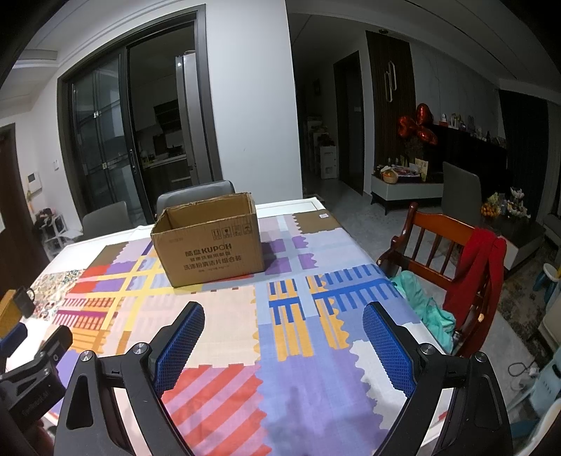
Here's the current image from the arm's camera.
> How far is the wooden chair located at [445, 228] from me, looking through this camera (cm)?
Estimated at 52.6 centimetres.
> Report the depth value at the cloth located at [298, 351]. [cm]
Its depth is about 31.9 centimetres.
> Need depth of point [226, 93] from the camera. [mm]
It's roughly 1216 millimetres from the lens.
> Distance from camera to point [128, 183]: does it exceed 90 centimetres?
yes
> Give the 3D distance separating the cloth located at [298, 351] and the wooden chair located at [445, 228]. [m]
Roughly 0.557 metres in a straight line.
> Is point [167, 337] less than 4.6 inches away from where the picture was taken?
yes
